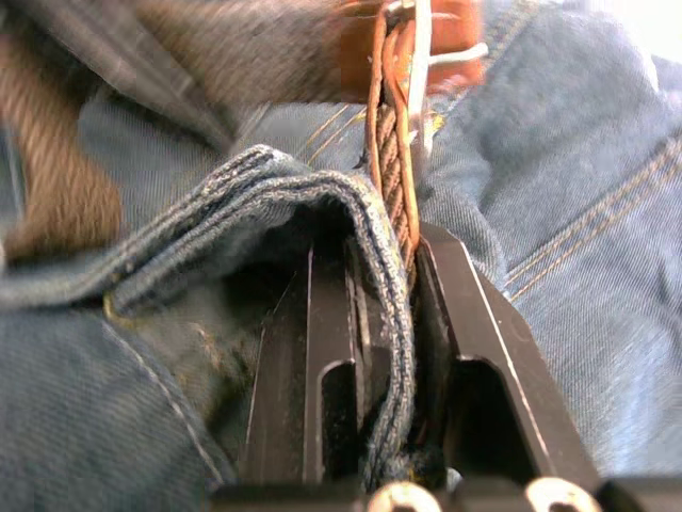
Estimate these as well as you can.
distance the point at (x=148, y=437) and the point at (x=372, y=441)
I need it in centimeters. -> Best guess: 3.9 cm.
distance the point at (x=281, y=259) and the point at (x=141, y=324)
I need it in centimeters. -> Best guess: 3.3 cm.
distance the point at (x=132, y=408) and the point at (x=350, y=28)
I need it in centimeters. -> Best guess: 8.7 cm.
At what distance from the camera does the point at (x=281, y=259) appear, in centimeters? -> Roughly 8.1 cm.
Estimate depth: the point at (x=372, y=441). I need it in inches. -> The camera is 2.4 in from the point at (x=372, y=441).
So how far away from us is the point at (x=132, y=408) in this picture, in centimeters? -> Somewhere near 7.2 cm.
